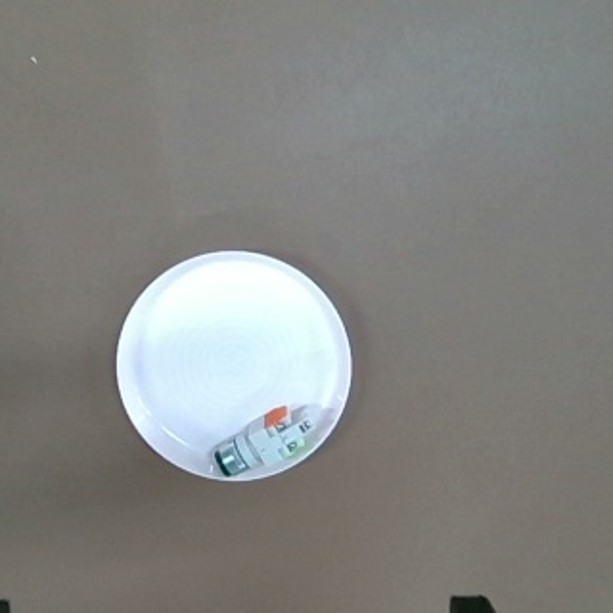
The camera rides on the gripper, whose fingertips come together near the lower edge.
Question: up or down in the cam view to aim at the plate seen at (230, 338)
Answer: up

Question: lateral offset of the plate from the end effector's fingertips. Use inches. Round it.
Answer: left: 1 inch

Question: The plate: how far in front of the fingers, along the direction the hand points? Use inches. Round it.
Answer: 17 inches

